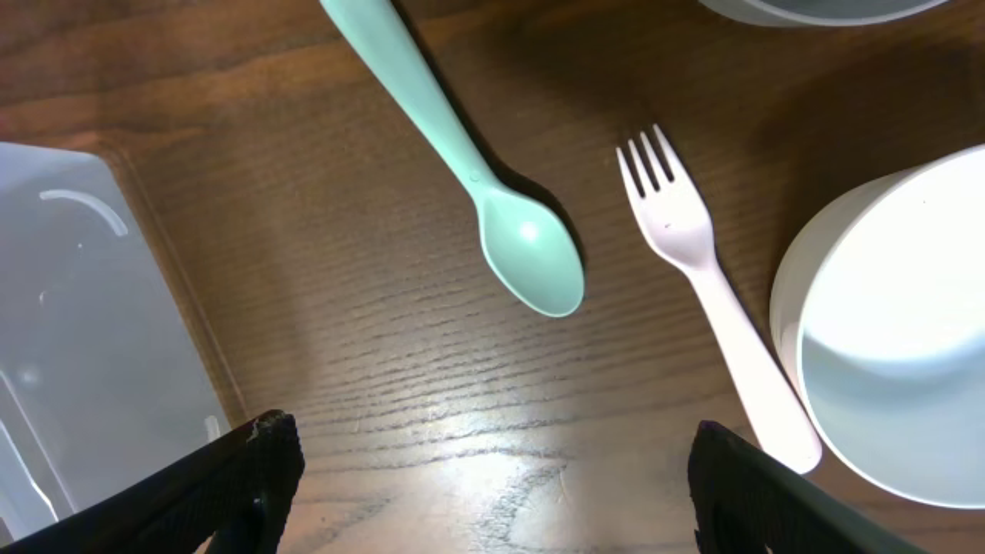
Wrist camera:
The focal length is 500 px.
From the end effector's own viewpoint, up or down to point at the white fork at (668, 206)? Reply in plain English. Move up in the image.
Distance between end-effector fingertips and the mint spoon at (528, 245), in mm? Reply in plain English. About 113 millimetres from the mint spoon at (528, 245).
Project the fingertip-to-white fork at (668, 206) vector onto the approach axis: how long is it, in mm? Reply in plain English. Looks like 116 millimetres.
